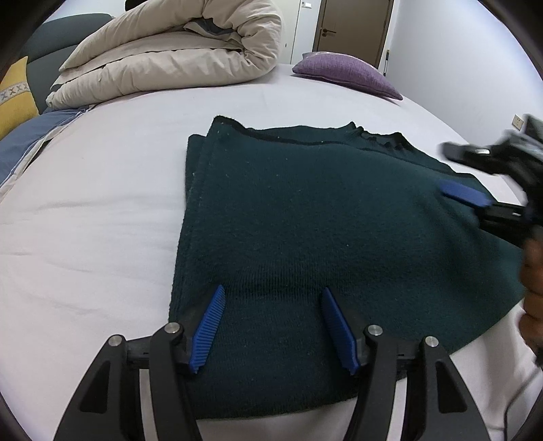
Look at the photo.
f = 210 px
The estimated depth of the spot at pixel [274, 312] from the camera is 11.2 cm.
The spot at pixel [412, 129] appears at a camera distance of 38.5 cm.
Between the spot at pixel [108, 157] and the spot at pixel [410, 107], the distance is 99.3 cm.
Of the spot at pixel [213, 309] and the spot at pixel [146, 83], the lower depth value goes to the spot at pixel [213, 309].
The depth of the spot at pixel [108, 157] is 19.9 cm.
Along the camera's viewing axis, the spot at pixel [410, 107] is 59.9 cm out.
